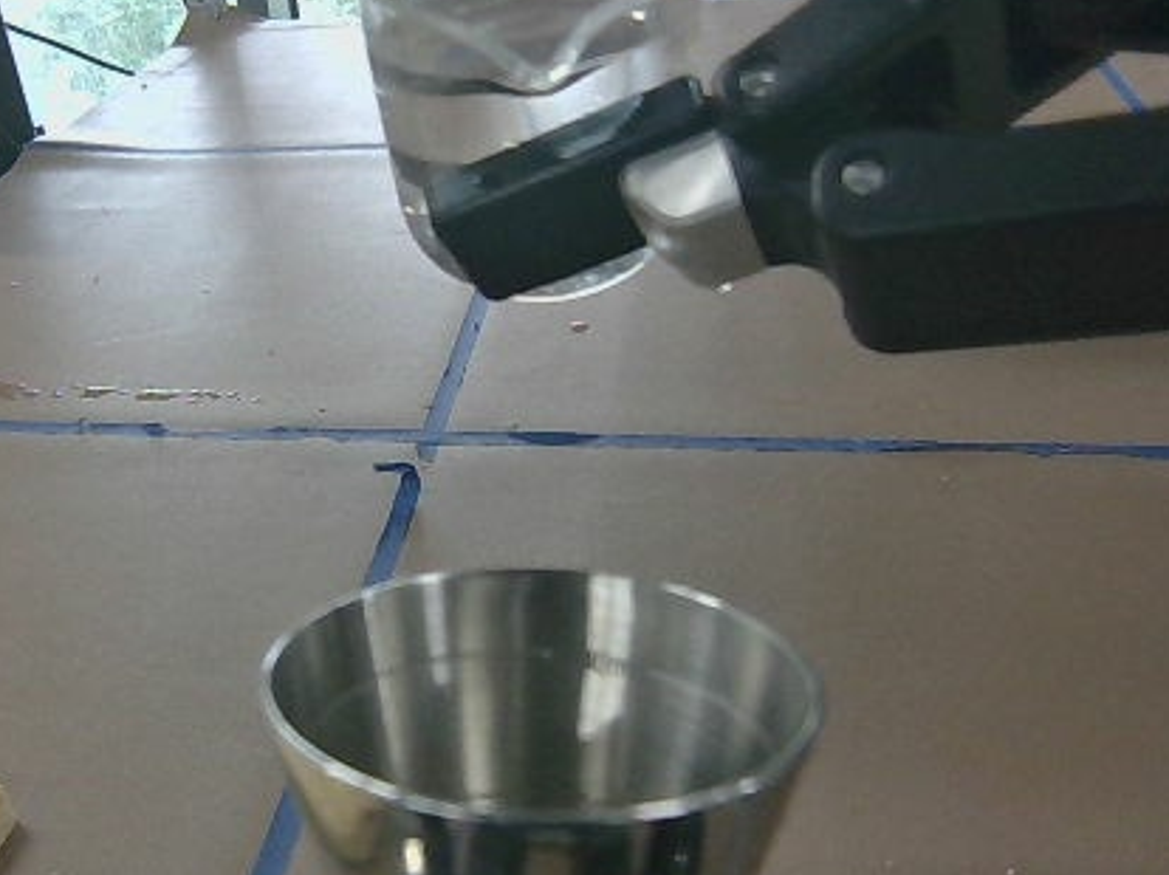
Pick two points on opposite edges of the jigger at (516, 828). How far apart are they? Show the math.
Actual span ≈ 6.1 cm
Opposite edges: (309, 828), (772, 828)
Span in the image = 772 - 309 = 463 px
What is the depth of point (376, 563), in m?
0.520
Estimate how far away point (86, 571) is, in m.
0.535
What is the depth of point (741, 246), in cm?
15.5
